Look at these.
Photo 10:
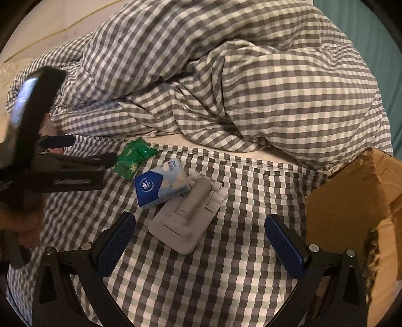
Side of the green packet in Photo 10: left.
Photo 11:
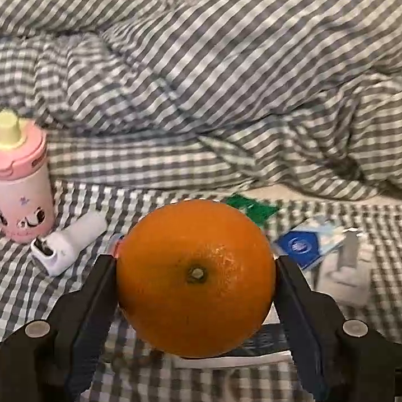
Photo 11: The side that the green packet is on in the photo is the right.
